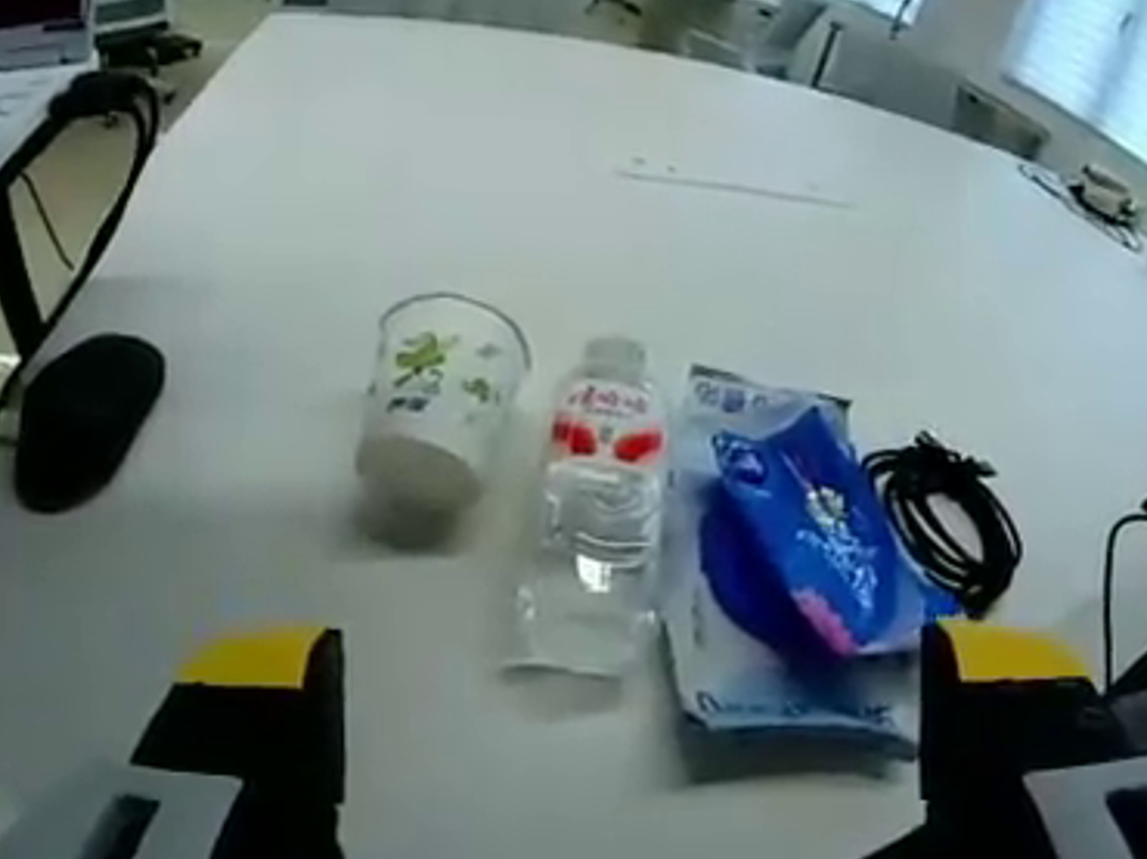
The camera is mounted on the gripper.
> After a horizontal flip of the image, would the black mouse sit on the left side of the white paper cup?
no
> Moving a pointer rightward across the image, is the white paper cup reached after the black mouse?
yes
